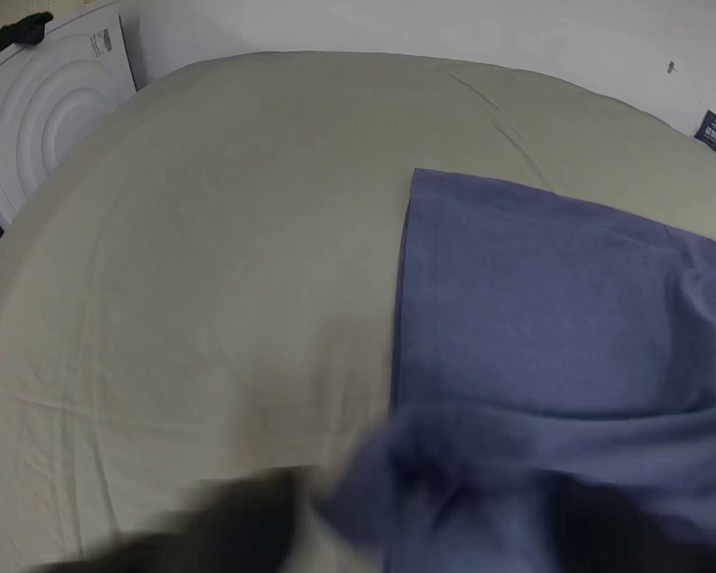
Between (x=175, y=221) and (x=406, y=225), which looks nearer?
(x=406, y=225)

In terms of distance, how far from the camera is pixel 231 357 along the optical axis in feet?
0.58

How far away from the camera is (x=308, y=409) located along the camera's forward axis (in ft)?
0.51

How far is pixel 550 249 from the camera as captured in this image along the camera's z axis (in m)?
0.21

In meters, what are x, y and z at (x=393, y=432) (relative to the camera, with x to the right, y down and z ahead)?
(0.015, 0.070, 0.144)

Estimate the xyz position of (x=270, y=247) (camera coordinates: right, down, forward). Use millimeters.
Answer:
(-63, -28, 228)

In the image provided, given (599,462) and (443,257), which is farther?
(443,257)

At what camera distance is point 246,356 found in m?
0.18

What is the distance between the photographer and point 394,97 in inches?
16.20

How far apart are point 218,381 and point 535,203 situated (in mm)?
272

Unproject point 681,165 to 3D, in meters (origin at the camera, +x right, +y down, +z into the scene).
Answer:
(0.570, -0.263, 0.367)

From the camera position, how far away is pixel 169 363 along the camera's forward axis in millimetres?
179

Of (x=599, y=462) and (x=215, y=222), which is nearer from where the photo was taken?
(x=599, y=462)

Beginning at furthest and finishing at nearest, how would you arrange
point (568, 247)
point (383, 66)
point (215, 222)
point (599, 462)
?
point (383, 66) → point (215, 222) → point (568, 247) → point (599, 462)

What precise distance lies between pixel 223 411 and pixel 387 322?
0.342 feet

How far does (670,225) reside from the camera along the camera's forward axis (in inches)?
9.55

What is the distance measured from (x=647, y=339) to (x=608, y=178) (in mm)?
230

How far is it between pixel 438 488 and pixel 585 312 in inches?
5.86

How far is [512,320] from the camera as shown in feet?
0.58

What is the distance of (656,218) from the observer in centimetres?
24.8

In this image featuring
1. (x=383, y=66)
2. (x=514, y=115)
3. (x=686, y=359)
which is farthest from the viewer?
(x=383, y=66)

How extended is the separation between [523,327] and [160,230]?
0.972ft

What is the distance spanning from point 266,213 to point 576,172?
1.043 ft
